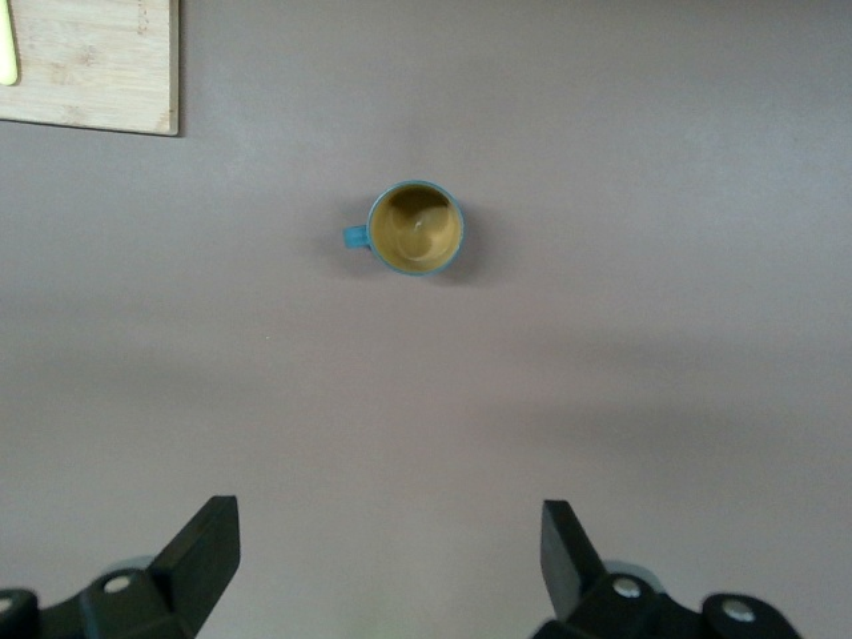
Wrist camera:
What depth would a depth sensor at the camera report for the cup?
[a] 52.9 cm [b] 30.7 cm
a
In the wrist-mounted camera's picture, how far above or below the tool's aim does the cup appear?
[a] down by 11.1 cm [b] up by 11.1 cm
b
